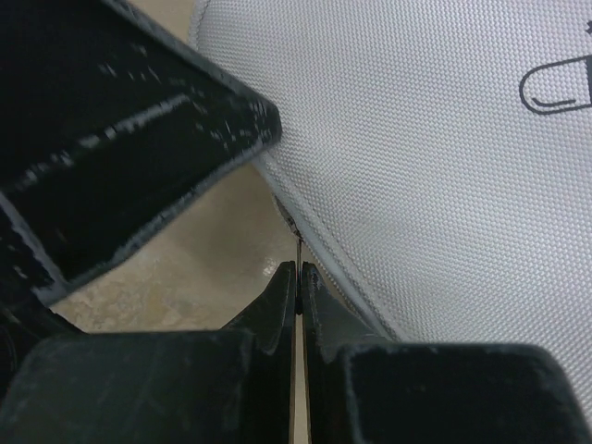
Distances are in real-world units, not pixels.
pixel 123,316 ↔ pixel 13,108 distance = 21 centimetres
closest between pixel 13,108 and pixel 364,85 = Pixel 13,108
true distance pixel 456,166 to pixel 252,272 = 15 centimetres
nearer the camera, pixel 456,166 or pixel 123,316 = Pixel 456,166
pixel 252,272 observed depth = 23 centimetres
closer to viewer pixel 113,214 vs pixel 351,109 = Pixel 113,214
estimated 3D distance, pixel 113,214 to pixel 351,109 = 8 centimetres
